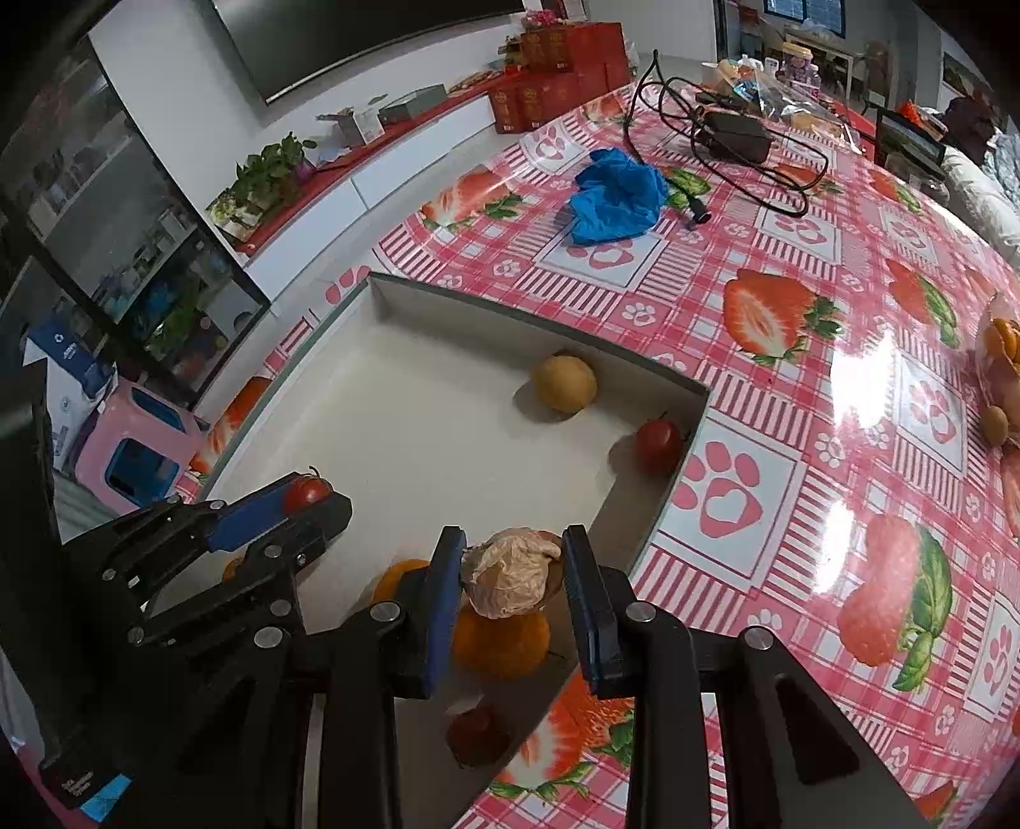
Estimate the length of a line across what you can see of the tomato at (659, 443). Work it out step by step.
True size ≈ 2.4 cm
Opposite edges: (659, 418), (659, 475)
Size in pixels = 475 - 418 = 57 px
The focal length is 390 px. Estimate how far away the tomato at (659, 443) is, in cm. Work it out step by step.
Depth = focal length · true size / size in pixels = 390 · 2.4 / 57 = 16.4 cm
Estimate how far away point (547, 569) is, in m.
0.111
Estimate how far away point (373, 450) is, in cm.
20.0
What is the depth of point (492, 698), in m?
0.133
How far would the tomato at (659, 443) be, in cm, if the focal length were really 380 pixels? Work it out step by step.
Depth = focal length · true size / size in pixels = 380 · 2.4 / 57 = 16.0 cm
